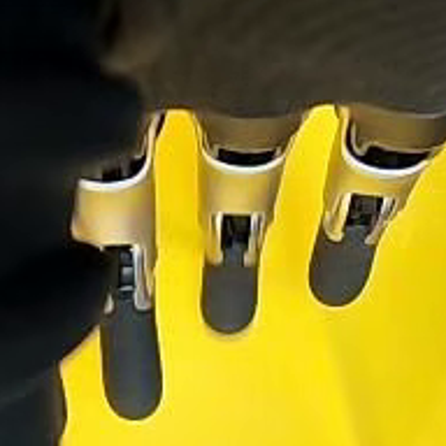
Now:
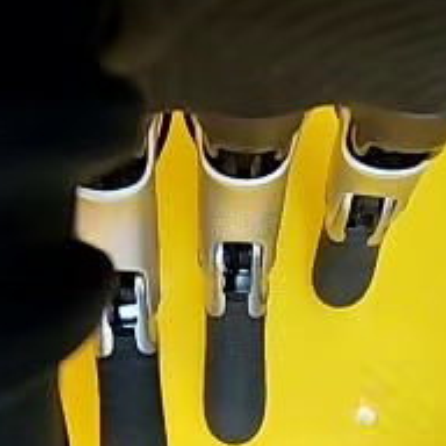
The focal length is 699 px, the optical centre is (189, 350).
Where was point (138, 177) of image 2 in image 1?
on the gripper
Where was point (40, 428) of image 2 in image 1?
on the gripper
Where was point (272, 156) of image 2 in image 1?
on the gripper
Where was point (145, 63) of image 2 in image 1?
on the gripper
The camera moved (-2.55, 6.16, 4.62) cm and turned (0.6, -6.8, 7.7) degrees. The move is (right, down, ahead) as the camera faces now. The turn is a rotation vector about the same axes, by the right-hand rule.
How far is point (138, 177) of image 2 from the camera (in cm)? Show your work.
Same point in image 1: it moves with the camera, so can't triangulate
Depth by eye ≈ 11.9 cm
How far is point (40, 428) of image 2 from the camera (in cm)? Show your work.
Same point in image 1: it moves with the camera, so can't triangulate
Depth by eye ≈ 6.2 cm
